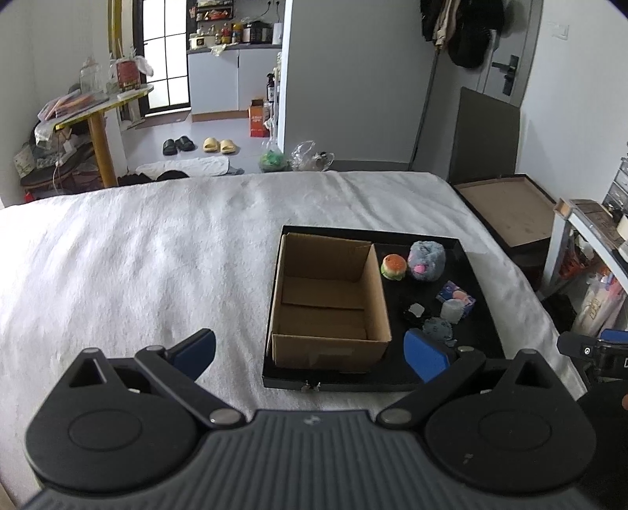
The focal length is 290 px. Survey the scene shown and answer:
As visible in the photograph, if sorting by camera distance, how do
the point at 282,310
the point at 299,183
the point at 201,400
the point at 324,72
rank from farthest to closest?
the point at 324,72
the point at 299,183
the point at 282,310
the point at 201,400

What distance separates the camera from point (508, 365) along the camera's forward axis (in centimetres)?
7.5

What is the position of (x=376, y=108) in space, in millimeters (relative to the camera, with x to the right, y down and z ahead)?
(387, -880, 1511)

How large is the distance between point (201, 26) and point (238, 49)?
0.574 meters

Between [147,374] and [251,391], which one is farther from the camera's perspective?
[251,391]

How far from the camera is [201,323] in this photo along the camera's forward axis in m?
0.422

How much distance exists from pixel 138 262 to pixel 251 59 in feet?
7.482

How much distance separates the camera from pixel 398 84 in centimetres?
141.3

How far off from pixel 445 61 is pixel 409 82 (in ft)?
0.876

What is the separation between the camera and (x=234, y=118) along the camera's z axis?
2361 millimetres

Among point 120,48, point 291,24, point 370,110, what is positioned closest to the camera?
point 291,24

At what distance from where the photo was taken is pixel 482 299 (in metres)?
0.463

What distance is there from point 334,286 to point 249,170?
4.443ft

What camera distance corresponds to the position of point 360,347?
32.0 centimetres

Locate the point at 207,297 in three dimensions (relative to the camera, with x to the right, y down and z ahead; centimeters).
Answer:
(-17.0, 6.3, 45.8)

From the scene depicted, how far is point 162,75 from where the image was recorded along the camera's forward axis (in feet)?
7.399

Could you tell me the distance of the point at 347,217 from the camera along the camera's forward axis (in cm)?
66.3

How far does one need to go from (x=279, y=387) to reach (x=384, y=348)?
14.6 centimetres

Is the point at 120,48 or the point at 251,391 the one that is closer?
the point at 251,391

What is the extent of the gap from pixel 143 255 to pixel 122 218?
178mm

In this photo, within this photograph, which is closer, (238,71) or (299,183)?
(299,183)

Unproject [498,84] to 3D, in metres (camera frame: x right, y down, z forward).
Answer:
(0.830, -0.773, 0.917)

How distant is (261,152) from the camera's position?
6.009 ft
